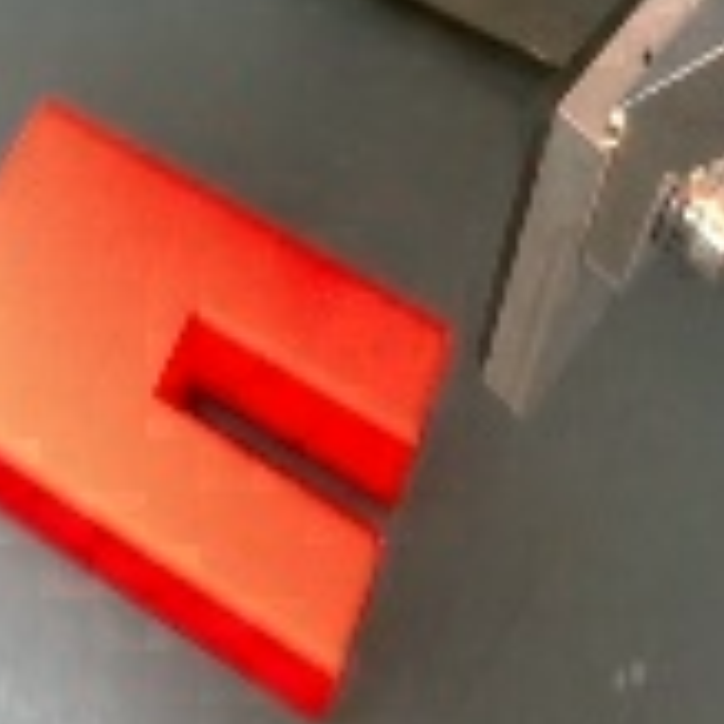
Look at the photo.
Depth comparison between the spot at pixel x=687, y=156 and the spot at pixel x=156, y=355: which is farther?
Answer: The spot at pixel x=156, y=355 is the more distant one.
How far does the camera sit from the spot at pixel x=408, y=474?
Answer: Maybe 9.2 in.
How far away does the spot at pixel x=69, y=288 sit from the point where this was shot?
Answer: It's about 8.3 in away.
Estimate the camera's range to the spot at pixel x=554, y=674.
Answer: About 8.7 in.
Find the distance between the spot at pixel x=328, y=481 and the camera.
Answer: Estimated at 9.0 in.
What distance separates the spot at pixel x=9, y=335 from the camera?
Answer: 8.1 in or so.
